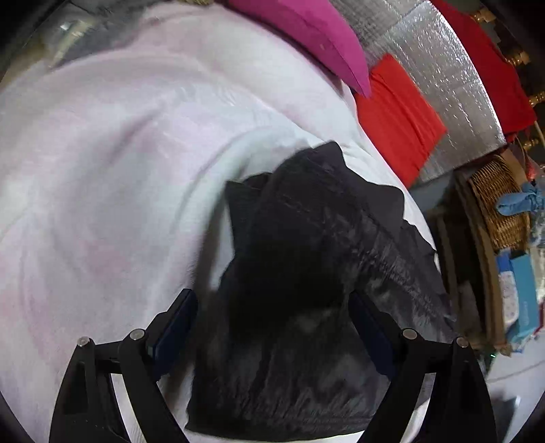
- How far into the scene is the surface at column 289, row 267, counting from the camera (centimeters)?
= 13.2
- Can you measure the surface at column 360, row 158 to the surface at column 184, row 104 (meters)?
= 0.351
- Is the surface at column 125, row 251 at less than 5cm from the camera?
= No.
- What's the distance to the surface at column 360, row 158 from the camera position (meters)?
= 0.389
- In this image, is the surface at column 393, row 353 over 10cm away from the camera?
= No.
